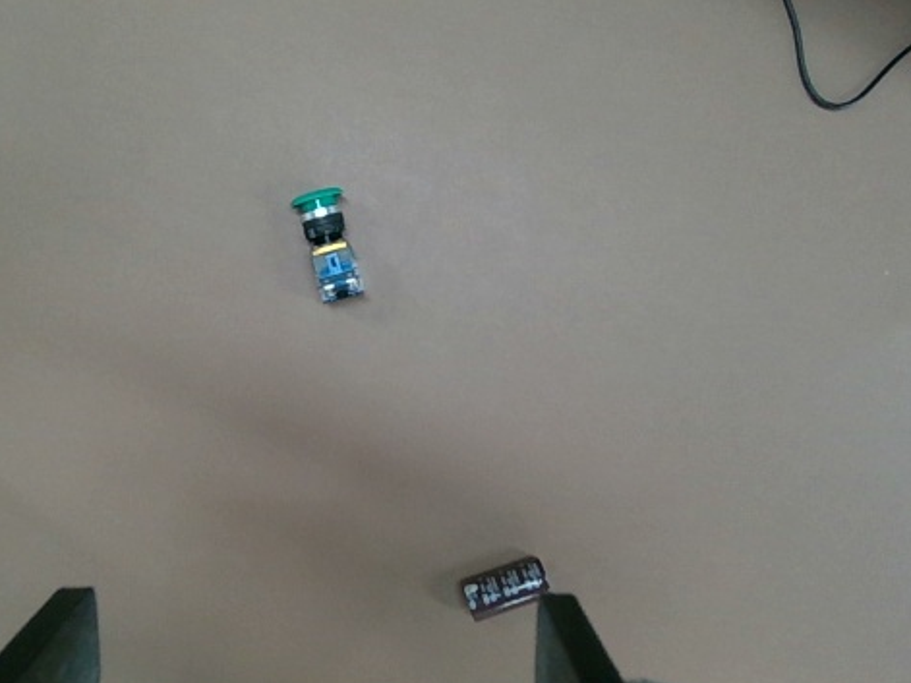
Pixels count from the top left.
What is the separation between the fingertips and the green cap in centimetres? Round it. Spell it out.
Answer: forty centimetres
How far laterally do the gripper fingers have to travel to be aligned with the small black rectangular component in centimetres? Round it. Spell it out.
Answer: right: twelve centimetres
fingertips to the small black rectangular component, forward component along the tool axis only in centimetres? Round it. Spell it out.
Answer: thirty-seven centimetres
